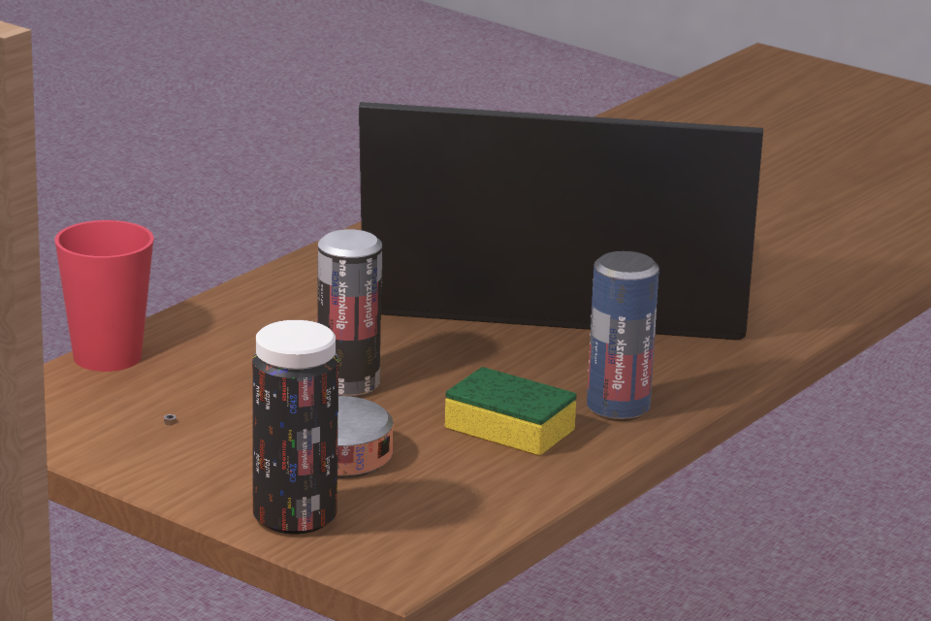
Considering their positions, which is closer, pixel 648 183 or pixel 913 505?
pixel 648 183

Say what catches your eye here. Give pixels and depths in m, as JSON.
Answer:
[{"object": "jar", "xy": [295, 426], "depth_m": 1.997}, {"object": "can", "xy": [622, 335], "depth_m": 2.199}]

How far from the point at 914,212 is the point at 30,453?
1352 mm

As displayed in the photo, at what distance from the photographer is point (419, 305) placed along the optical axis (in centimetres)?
240.7

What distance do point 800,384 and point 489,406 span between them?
0.328 meters

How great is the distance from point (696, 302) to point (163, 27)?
3.047 metres

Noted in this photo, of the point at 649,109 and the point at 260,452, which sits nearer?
the point at 260,452

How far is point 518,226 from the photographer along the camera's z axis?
234.4cm

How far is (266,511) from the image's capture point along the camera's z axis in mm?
2034

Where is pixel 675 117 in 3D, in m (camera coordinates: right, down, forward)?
(0.228, -0.209, 2.922)

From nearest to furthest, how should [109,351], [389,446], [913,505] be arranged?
[389,446] < [109,351] < [913,505]

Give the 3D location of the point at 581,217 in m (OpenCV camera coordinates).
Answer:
(0.100, -0.080, 2.331)

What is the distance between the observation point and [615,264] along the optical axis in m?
2.195

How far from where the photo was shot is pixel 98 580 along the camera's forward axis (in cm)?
328.0

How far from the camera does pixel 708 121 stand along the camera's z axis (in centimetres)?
291.4

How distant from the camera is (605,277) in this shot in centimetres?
218.6

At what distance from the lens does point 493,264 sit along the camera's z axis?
7.779 feet

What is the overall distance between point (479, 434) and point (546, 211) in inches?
9.40
